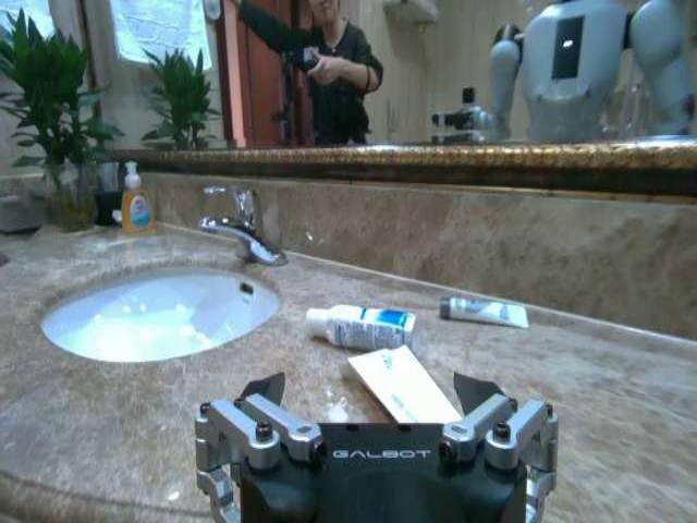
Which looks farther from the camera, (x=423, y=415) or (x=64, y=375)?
(x=64, y=375)

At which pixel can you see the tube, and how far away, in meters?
(359, 325), 0.423 meters

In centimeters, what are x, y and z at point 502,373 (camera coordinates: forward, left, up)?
(38.6, -16.4, -8.4)

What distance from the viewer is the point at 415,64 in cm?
272.0

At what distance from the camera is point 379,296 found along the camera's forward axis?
58.5 centimetres

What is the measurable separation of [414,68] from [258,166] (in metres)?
2.235

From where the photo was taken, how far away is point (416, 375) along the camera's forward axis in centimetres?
35.5

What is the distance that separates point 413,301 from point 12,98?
1311 millimetres

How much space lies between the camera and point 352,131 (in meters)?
1.806

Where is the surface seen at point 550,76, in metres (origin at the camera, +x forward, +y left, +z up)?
(1.126, -0.633, 0.464)

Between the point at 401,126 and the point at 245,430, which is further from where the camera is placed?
the point at 401,126

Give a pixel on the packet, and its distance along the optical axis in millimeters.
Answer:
(400, 384), 347 millimeters

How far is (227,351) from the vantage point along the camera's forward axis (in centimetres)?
44.1

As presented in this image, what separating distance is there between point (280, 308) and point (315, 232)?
0.239 m

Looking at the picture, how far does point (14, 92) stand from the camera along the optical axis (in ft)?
3.559

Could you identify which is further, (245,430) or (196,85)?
(196,85)

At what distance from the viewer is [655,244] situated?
0.431 meters

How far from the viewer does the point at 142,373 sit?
1.323 feet

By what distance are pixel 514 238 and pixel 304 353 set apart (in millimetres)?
333
